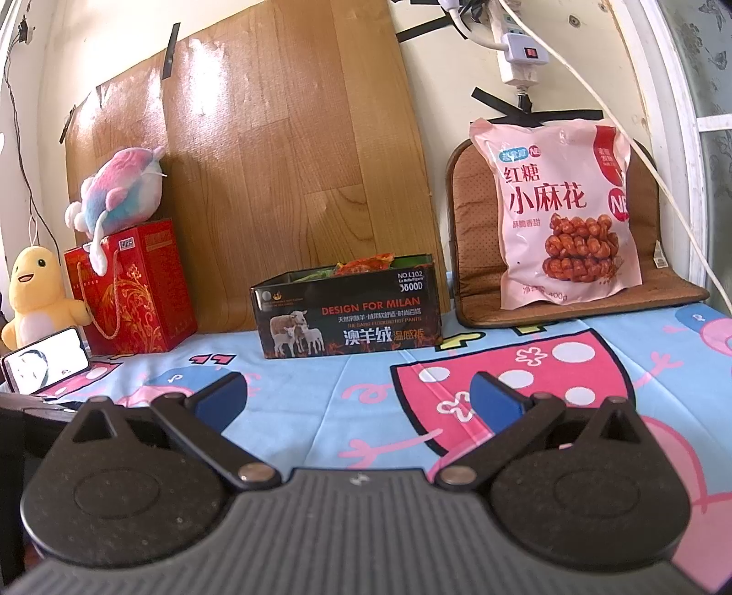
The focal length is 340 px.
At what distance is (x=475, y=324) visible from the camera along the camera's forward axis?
35.5 cm

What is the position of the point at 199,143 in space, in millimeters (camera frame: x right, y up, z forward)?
(-256, 244, 470)

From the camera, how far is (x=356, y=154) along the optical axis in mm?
434

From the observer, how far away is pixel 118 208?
1.281ft

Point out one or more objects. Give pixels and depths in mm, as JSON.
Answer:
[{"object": "box", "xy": [348, 315], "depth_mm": 342}, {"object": "pink snack bag", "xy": [566, 216], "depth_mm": 324}]

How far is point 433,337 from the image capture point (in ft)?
1.09

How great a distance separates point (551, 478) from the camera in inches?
1.96

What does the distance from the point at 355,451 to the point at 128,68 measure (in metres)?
0.74

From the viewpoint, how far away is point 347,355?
34.7cm

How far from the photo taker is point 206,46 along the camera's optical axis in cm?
41.7

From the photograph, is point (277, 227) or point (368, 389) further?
point (277, 227)

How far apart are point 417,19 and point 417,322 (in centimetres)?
44.0

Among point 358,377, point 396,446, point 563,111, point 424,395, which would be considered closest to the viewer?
point 396,446

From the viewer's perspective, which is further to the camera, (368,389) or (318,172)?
(318,172)

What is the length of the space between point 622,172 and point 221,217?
0.58 meters

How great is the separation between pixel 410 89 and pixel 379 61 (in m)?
0.06

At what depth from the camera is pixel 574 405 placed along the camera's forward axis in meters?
0.18

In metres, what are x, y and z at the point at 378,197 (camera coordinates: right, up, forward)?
(0.027, 0.133, 0.454)
